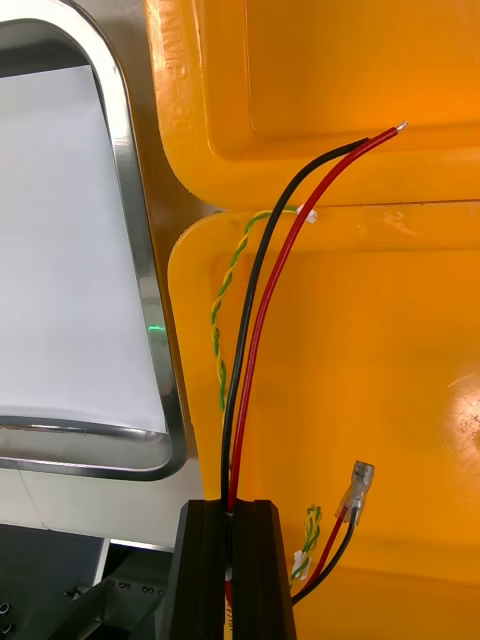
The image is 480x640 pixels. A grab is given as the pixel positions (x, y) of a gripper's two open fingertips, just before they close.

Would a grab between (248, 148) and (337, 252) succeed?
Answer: Yes

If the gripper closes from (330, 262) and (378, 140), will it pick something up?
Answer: No

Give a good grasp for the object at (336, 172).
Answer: [[266, 170], [342, 218]]

